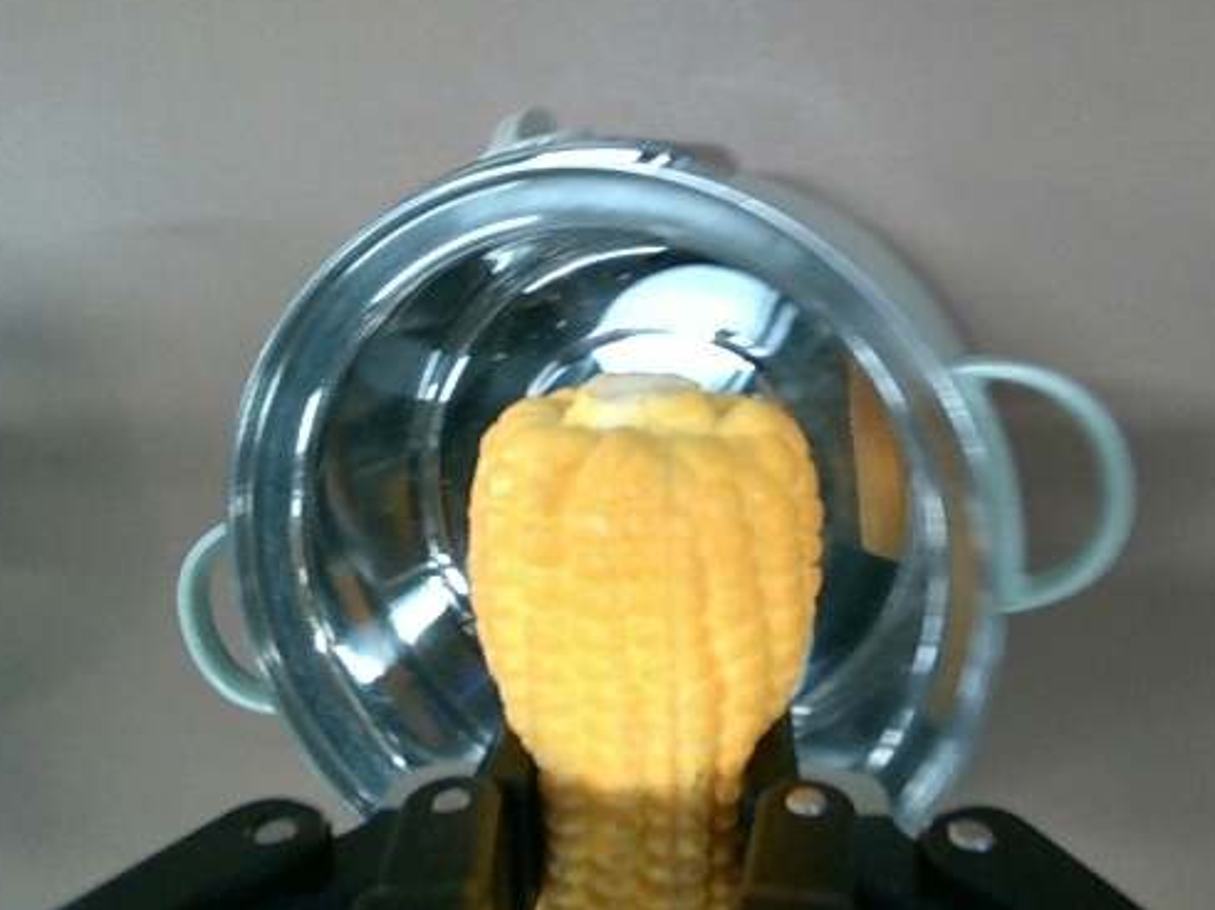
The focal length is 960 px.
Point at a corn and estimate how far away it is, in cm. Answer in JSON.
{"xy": [647, 513], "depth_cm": 12.0}
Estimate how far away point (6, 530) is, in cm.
49.1
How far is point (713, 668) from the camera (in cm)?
12.3
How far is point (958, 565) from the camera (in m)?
0.258
